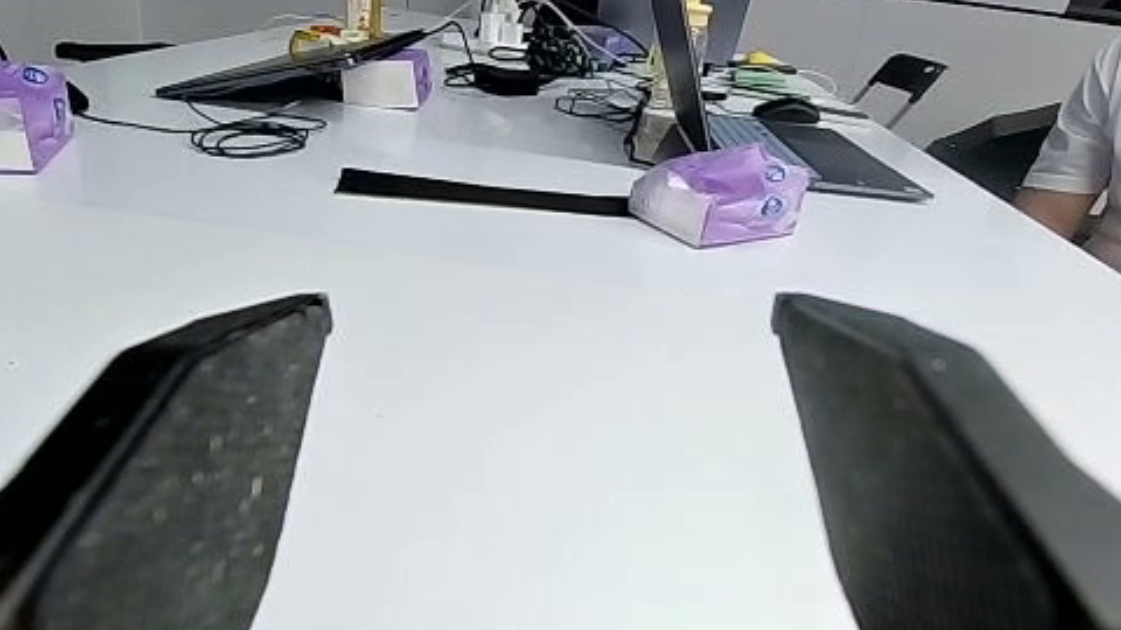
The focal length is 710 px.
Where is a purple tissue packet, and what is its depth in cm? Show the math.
Position in the image: (718, 197)
Opposite edges: (631, 209), (807, 184)
Apparent size = √((807 − 631)² + (209 − 184)²) = 178 px
True size ≈ 15.4 cm
Distance = focal length × true size ÷ apparent size = 710 × 15.4 ÷ 178 = 61.4 cm
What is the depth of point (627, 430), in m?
0.344
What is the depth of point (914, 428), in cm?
6.8
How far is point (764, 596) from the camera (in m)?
0.263
